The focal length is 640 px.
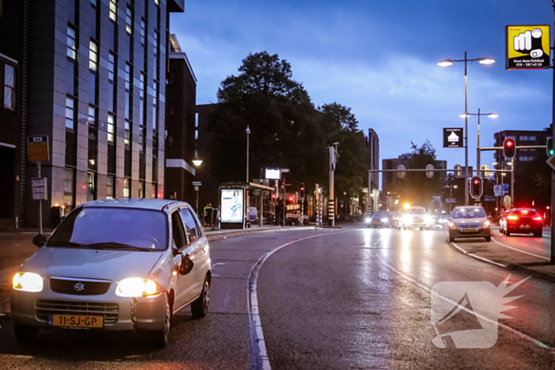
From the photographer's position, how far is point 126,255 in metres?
6.91

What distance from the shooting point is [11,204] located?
31.1m

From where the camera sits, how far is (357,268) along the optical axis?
16344 millimetres

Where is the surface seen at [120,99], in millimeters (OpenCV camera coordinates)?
(-10580, -5756, 42688)

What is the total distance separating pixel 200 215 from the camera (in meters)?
65.6

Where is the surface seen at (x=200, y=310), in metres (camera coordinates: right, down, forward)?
(-1.06, 1.72, 8.70)

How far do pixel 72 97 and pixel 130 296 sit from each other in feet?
102

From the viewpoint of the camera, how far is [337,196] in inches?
2987

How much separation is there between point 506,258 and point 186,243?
44.6 feet

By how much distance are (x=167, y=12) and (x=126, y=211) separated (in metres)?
51.5

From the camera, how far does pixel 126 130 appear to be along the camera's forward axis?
44.4 m

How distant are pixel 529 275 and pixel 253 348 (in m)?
10.3

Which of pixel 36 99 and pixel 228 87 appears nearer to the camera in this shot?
pixel 36 99

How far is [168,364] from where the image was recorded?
19.6 ft

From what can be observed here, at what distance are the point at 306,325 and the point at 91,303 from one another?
3.06 metres

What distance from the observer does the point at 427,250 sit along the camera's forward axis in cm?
2331

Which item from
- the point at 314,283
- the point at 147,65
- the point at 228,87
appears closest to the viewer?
the point at 314,283

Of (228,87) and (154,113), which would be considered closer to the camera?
(154,113)

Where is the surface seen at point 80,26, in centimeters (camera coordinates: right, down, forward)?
(-1117, -899, 3600)

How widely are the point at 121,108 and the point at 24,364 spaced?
127ft

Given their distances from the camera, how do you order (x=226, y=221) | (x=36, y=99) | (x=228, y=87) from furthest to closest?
(x=228, y=87)
(x=226, y=221)
(x=36, y=99)

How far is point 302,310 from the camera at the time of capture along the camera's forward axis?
31.6 ft
